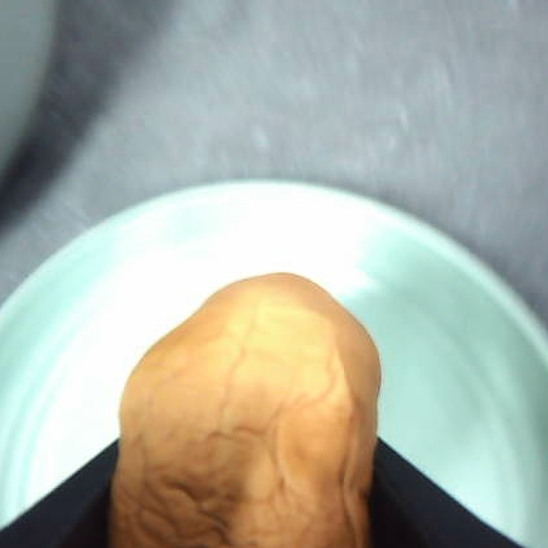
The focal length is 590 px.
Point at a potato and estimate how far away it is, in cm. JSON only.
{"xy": [238, 515], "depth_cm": 8.5}
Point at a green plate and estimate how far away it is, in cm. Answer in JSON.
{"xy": [483, 404], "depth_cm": 18.0}
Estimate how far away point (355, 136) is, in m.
0.223
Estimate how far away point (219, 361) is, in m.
0.092
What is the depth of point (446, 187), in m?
0.209
